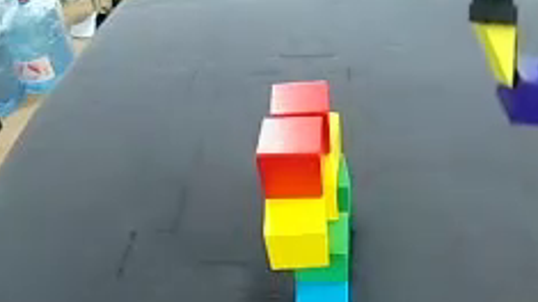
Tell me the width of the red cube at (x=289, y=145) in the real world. 3.1 cm.
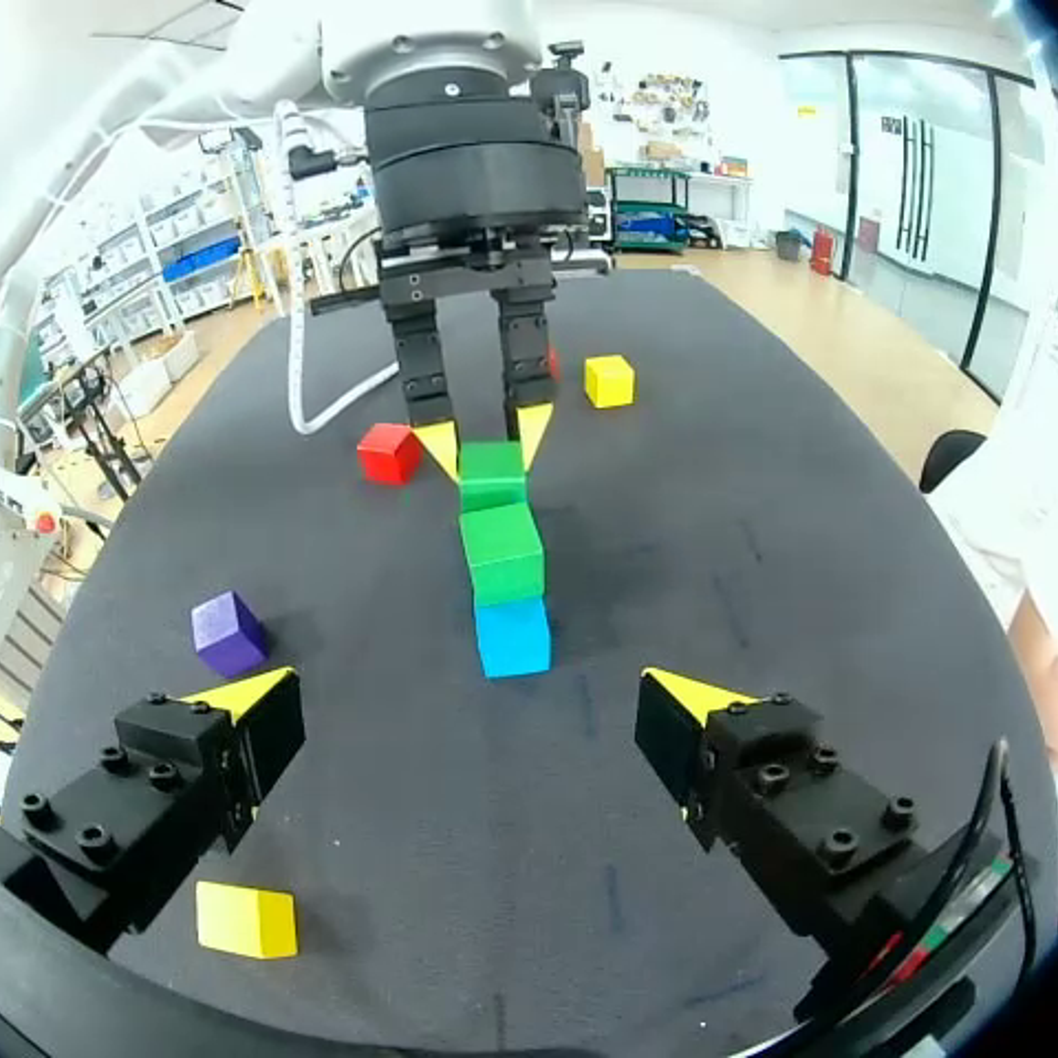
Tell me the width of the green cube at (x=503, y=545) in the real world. 2.8 cm.
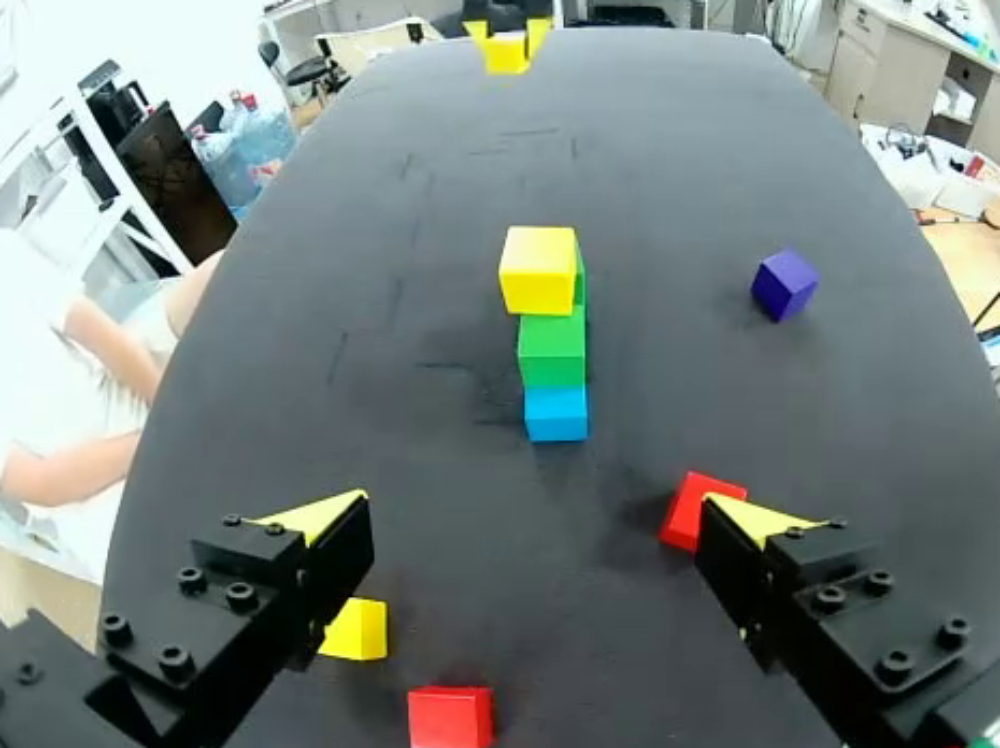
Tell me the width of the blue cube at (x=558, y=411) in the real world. 3.0 cm.
